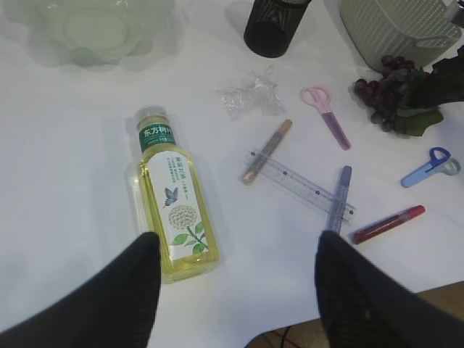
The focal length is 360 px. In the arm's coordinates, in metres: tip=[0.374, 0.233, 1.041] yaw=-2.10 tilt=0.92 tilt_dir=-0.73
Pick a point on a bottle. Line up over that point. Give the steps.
Bottle: at (172, 206)
Spot straight below the gripper: (160, 331)
Error right in the image ≈ -0.007 m (measured in the arm's xy plane; from this camera angle, the point appears right of the landing spot)
Error up in the image ≈ 0.108 m
Image right, in the arm's axes = (cos(yaw), sin(yaw)) = (cos(-2.10), sin(-2.10)) = (-0.505, -0.863)
Image up, in the arm's axes = (-sin(yaw), cos(yaw)) = (0.863, -0.505)
Move = error right · image right + error up · image up = -0.007 · (-0.505, -0.863) + 0.108 · (0.863, -0.505) = (0.097, -0.048) m
Goal = tip + move = (0.374, 0.233) + (0.097, -0.048) = (0.471, 0.185) m
Distance to move = √(0.097² + (-0.048)²) = 0.108 m
Lined up before the move (within 0.02 m)? 0.108 ≥ 0.02, so no
